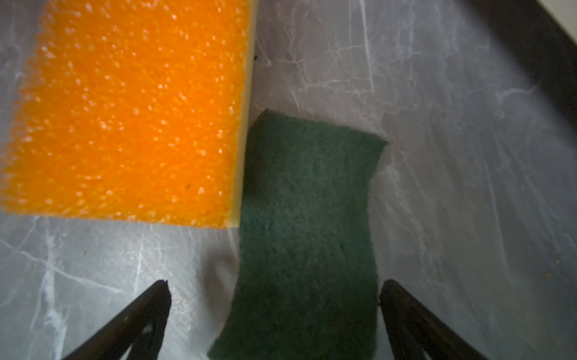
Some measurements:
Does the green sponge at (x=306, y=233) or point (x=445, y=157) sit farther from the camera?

Point (x=445, y=157) is farther.

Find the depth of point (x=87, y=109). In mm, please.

Its depth is about 61mm.

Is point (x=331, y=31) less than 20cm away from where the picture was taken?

yes

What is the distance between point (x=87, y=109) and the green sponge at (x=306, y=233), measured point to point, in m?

My estimate is 0.092m.

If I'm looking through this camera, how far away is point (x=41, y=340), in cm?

Depth: 10.8cm.

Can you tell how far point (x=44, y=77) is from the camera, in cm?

6.3cm, roughly.

